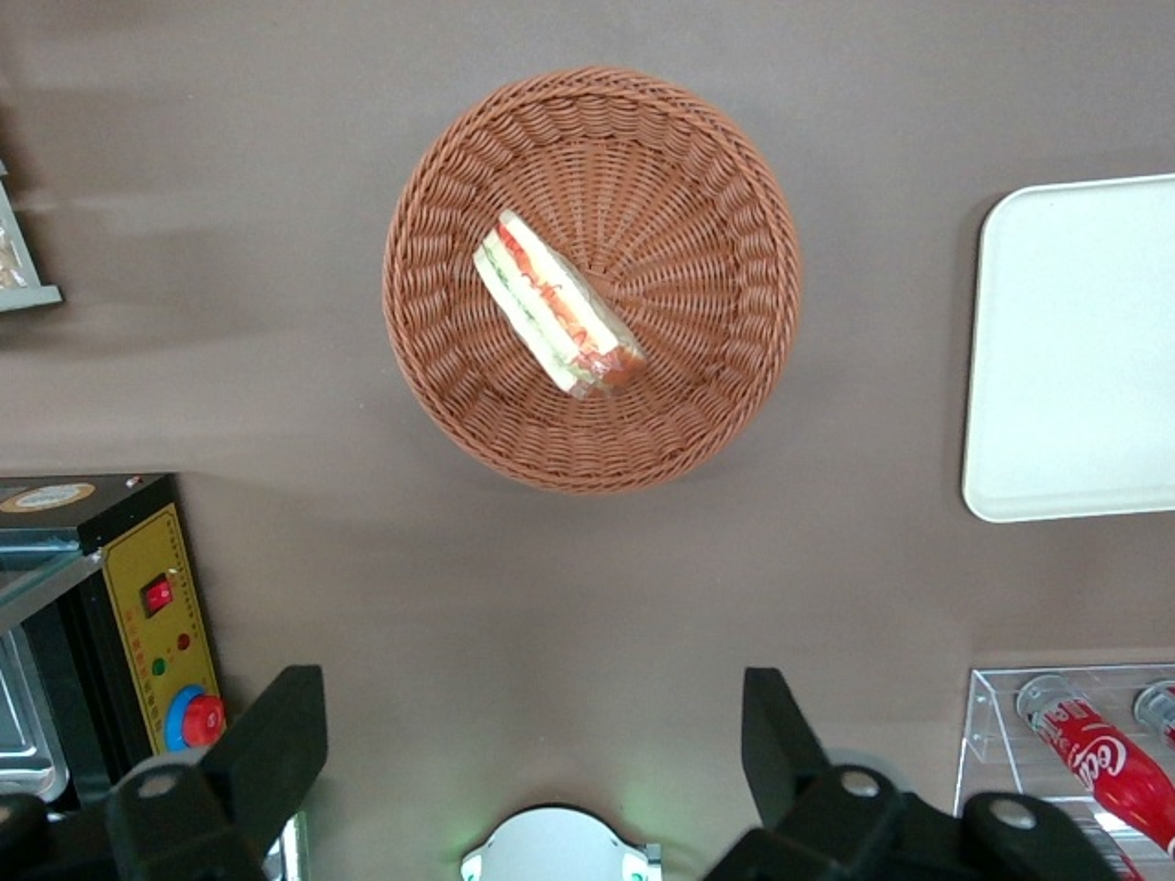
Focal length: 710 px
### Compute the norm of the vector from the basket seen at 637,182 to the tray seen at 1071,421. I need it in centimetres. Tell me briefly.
The estimated distance from the tray seen at 1071,421 to the basket seen at 637,182 is 39.8cm.

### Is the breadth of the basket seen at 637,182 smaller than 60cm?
Yes

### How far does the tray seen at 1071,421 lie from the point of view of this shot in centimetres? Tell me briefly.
The distance from the camera to the tray seen at 1071,421 is 57.2cm.

